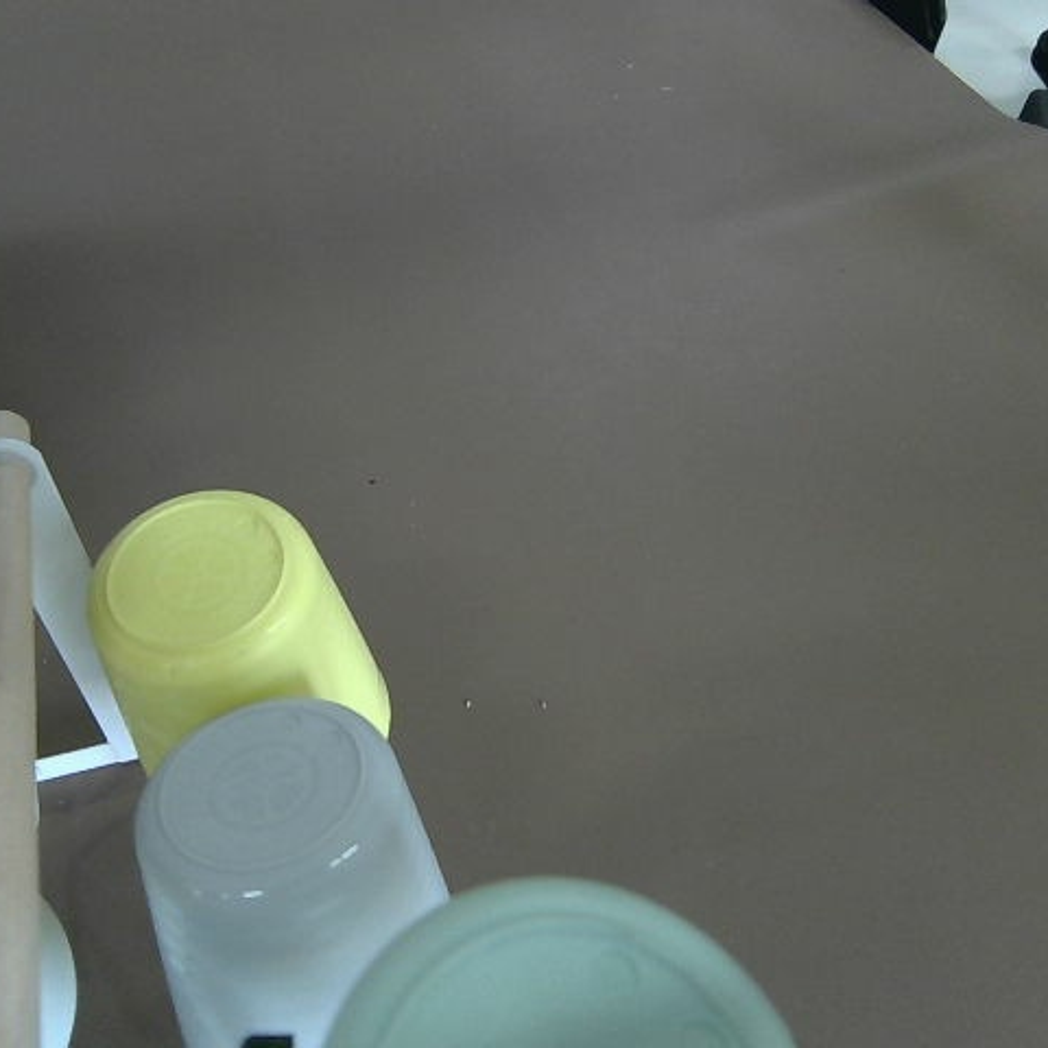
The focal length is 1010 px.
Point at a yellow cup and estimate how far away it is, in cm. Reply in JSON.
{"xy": [219, 612], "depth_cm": 23.7}
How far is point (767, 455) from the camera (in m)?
0.482
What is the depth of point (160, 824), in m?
0.208
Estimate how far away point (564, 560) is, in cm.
44.5
